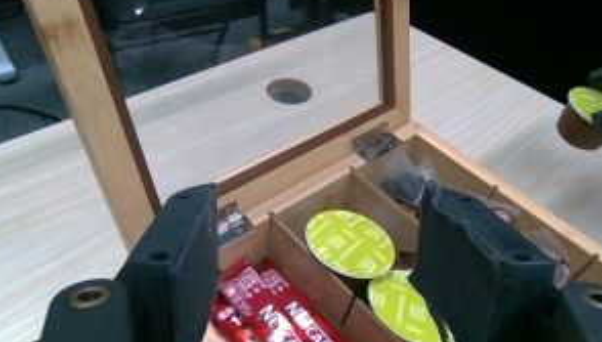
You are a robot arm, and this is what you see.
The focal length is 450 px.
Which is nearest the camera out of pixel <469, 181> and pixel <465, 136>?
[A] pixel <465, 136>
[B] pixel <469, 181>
B
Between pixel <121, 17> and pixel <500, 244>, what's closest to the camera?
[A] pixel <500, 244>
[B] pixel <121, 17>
A
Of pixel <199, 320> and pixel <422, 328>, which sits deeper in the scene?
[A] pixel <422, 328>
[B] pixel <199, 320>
A
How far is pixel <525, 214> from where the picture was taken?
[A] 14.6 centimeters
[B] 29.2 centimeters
B
